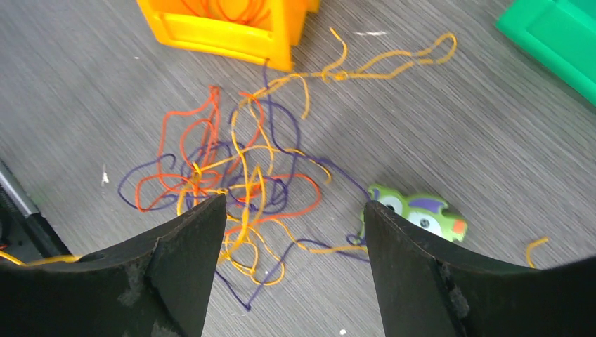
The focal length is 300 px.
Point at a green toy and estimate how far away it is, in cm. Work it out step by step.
Position in the image: (421, 207)
Opposite edges: (372, 185), (466, 229)
Apparent size = sqrt((466 - 372)^2 + (229 - 185)^2) = 104 px
True size ≈ 6.9 cm
Distance = focal length * true size / apparent size = 300 * 6.9 / 104 = 19.9 cm
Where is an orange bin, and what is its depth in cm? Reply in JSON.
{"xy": [247, 31], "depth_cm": 21.0}
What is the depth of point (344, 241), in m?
0.247
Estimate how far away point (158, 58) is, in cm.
28.6
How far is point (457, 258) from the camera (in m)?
0.074
